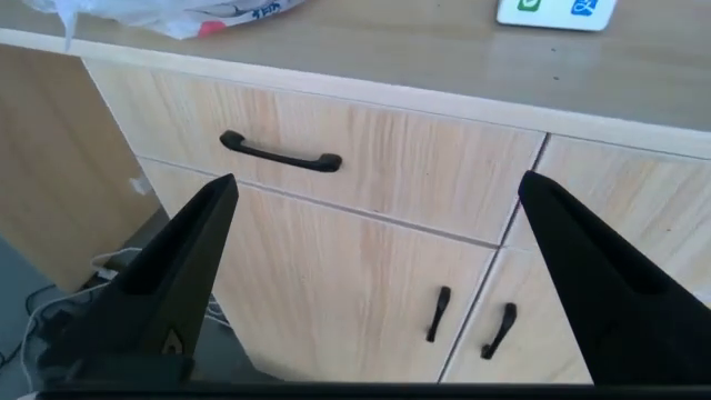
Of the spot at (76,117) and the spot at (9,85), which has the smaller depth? Of the spot at (76,117) and the spot at (9,85), nearest the camera position is the spot at (9,85).
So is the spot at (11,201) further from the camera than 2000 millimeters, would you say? no
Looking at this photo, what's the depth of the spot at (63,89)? The spot at (63,89) is at a depth of 1040 millimeters.
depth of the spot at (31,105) Seen from the camera, the spot at (31,105) lies at a depth of 978 millimeters.
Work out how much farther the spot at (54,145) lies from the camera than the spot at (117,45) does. The additional distance from the camera to the spot at (54,145), beyond the spot at (117,45), is 752 millimeters.
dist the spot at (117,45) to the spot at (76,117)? The straight-line distance between the spot at (117,45) and the spot at (76,117) is 1029 millimeters.
